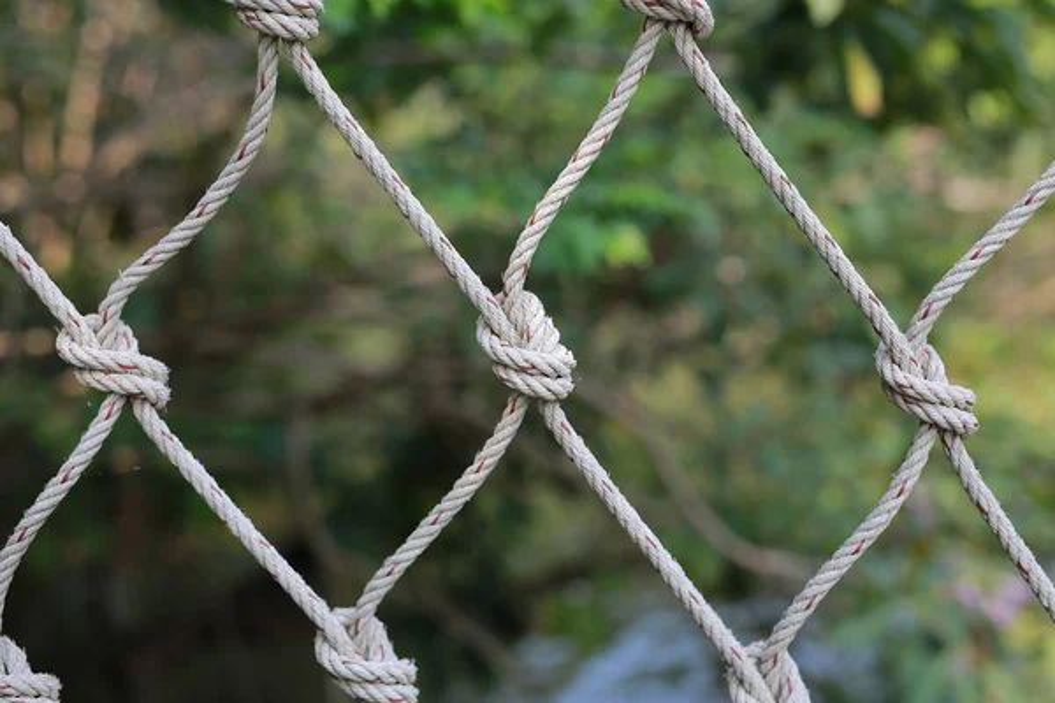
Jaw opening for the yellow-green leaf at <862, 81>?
0.05 m

